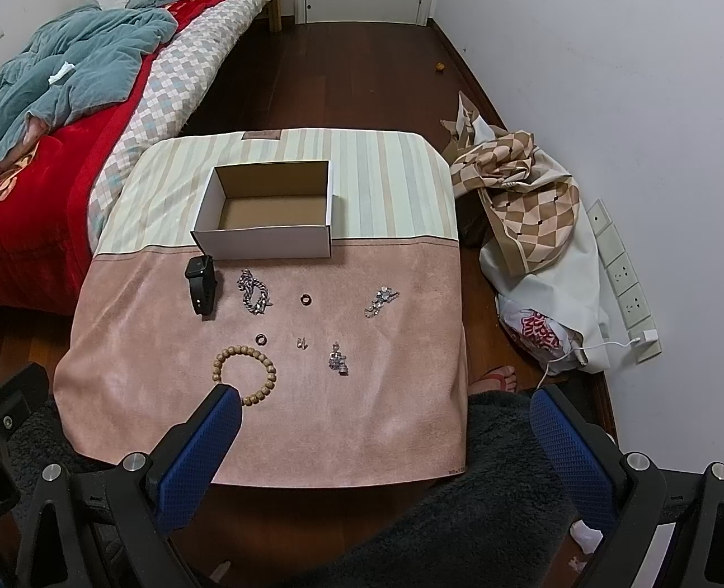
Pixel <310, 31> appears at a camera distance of 179.2 cm.
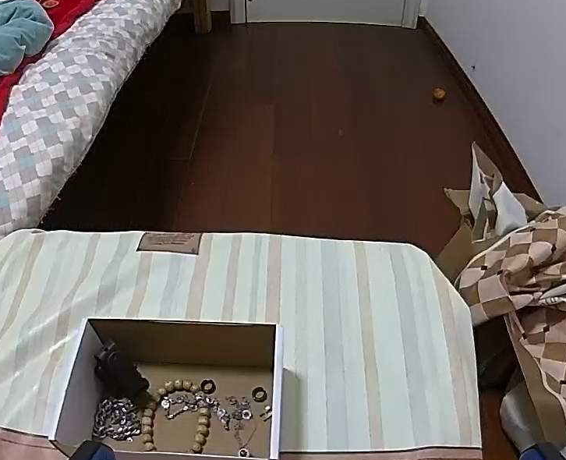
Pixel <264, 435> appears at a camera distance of 39.2 cm.
